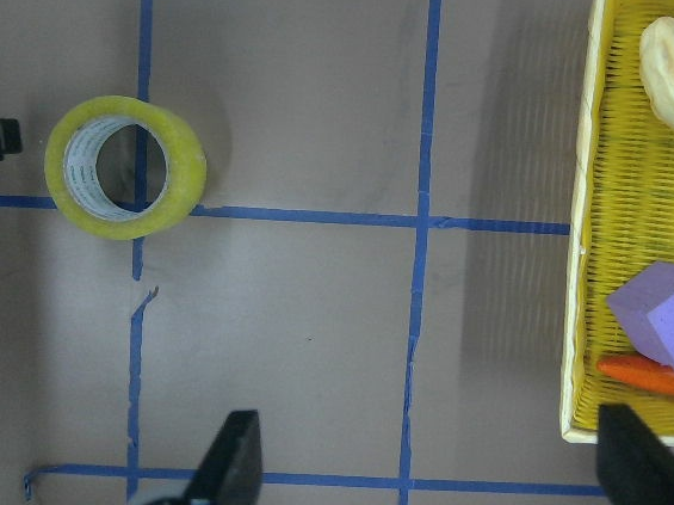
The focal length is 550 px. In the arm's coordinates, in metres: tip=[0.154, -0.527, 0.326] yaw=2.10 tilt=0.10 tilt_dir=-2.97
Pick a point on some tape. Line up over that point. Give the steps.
Tape: at (124, 166)
Spot straight below the gripper: (389, 282)
Gap right in the picture ~ -0.223 m
Gap up in the picture ~ 0.105 m
Picture right, in the arm's axes = (cos(yaw), sin(yaw)) = (cos(2.10), sin(2.10)) = (-0.505, 0.863)
Picture up, in the arm's axes = (-sin(yaw), cos(yaw)) = (-0.863, -0.505)
Move = gap right * picture right + gap up * picture up = -0.223 * (-0.505, 0.863) + 0.105 * (-0.863, -0.505) = (0.022, -0.245) m
New position = tip + move = (0.154, -0.527) + (0.022, -0.245) = (0.176, -0.772) m
Distance to move = sqrt(0.022**2 + (-0.245)**2) = 0.246 m
Already lined up (within 0.02 m)? 0.246 >= 0.02, so no
